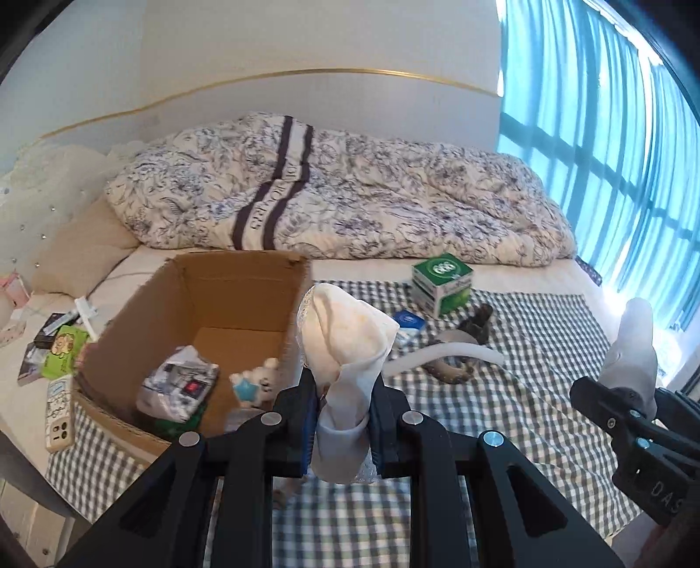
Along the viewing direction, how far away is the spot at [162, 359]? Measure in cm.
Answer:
31.9 cm.
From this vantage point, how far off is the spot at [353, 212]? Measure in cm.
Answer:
69.1 cm.
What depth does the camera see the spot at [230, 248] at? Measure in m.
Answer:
0.654 m.
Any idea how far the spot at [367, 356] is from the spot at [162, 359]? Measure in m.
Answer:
0.354 m.
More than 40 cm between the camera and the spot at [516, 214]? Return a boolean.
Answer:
True
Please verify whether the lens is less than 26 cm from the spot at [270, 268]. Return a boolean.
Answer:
False
